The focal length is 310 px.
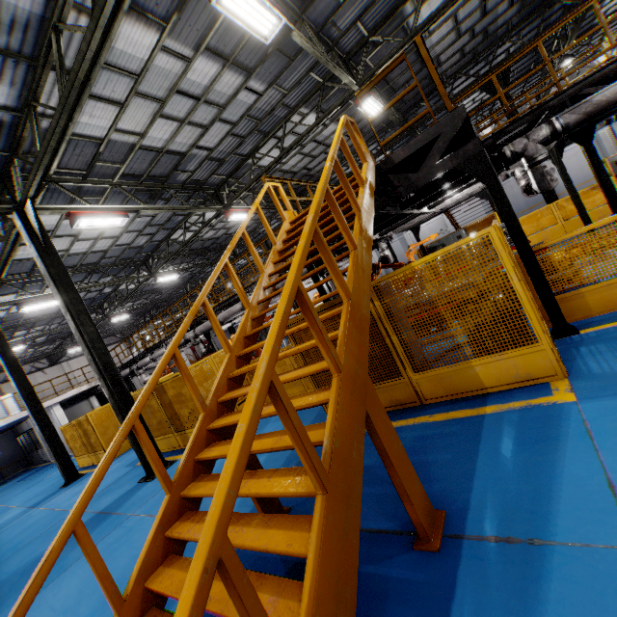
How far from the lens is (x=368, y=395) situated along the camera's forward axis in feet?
9.25

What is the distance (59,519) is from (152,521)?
17.8ft

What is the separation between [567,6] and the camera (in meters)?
13.7

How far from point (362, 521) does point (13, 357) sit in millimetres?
15900

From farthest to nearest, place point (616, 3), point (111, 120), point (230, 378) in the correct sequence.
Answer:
point (616, 3)
point (111, 120)
point (230, 378)

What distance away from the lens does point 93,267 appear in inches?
652

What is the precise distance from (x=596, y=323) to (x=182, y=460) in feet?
21.4

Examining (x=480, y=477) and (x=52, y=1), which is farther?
(x=52, y=1)

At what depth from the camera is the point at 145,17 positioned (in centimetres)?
633

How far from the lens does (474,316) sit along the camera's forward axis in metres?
4.46

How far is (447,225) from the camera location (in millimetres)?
30250

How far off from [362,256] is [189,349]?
146 feet

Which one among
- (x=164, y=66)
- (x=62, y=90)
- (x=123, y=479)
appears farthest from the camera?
(x=123, y=479)

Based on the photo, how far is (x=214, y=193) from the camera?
14648 millimetres

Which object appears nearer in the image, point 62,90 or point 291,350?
point 291,350

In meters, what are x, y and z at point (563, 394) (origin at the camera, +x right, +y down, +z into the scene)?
(3.15, 1.07, 3.81)

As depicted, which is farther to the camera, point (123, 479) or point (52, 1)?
point (123, 479)

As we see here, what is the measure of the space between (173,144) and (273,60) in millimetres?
4177

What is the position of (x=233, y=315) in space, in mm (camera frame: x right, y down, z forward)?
(-3421, 331, 14125)

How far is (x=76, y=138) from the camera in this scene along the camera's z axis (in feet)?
27.3

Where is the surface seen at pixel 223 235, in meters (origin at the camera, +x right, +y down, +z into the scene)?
(-5.98, -5.10, 21.62)

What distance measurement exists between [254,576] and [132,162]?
11.9 metres

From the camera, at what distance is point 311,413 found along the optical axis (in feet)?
24.0
